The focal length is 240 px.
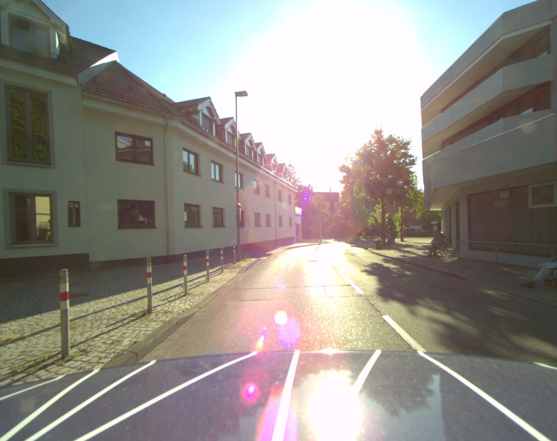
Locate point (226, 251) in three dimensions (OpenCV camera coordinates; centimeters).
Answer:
(-332, 208, 1614)

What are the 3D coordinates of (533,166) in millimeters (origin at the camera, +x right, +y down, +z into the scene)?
(7548, -1592, 6524)

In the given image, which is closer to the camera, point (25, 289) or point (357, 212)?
point (25, 289)

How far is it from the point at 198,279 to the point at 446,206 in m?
19.6

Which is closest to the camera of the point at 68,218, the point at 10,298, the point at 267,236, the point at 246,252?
the point at 10,298

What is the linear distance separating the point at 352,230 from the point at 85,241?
39.0 meters

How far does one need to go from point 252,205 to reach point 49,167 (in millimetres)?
12319

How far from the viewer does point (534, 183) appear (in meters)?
7.63

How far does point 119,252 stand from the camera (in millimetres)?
10584

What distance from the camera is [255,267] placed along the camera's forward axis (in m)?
11.5

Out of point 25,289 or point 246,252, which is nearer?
point 25,289

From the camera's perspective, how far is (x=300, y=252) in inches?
764

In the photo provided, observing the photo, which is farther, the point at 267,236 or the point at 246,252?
the point at 267,236

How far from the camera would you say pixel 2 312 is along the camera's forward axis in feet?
19.0

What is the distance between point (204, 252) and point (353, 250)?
12.8m

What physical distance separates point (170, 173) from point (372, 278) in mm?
10037

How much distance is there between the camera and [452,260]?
36.0ft

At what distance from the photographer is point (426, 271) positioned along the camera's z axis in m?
8.77

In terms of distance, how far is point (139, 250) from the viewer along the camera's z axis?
1100 cm

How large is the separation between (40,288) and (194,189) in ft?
23.5

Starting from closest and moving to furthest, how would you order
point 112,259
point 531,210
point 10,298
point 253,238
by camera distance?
1. point 10,298
2. point 531,210
3. point 112,259
4. point 253,238

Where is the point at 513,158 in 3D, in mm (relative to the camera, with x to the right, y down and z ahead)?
(7456, -1961, 7056)

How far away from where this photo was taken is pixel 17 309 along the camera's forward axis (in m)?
5.97
